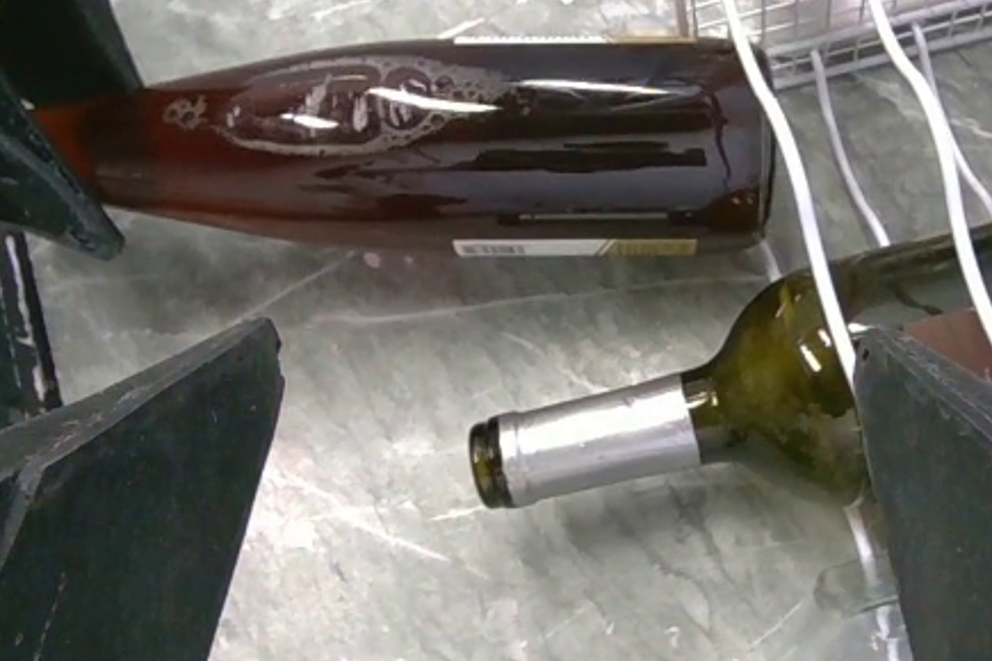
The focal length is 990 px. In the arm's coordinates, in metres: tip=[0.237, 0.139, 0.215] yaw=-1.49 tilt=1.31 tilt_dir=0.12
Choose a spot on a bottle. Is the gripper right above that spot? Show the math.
Bottle: at (484, 147)
Going straight down, the gripper lands at: (661, 540)
Offset right in the picture ≈ -0.047 m
Offset up in the picture ≈ 0.108 m
Picture right, in the arm's axes = (cos(yaw), sin(yaw)) = (cos(-1.49), sin(-1.49)) = (0.081, -0.997)
Picture up, in the arm's axes = (-sin(yaw), cos(yaw)) = (0.997, 0.081)
Move = offset right × picture right + offset up × picture up = -0.047 × (0.081, -0.997) + 0.108 × (0.997, 0.081) = (0.104, 0.056) m
Target = tip + move = (0.237, 0.139) + (0.104, 0.056) = (0.341, 0.195) m
Length of the move = √(0.104² + 0.056²) = 0.118 m
Lined up (within 0.02 m)? 0.118 ≥ 0.02, so no
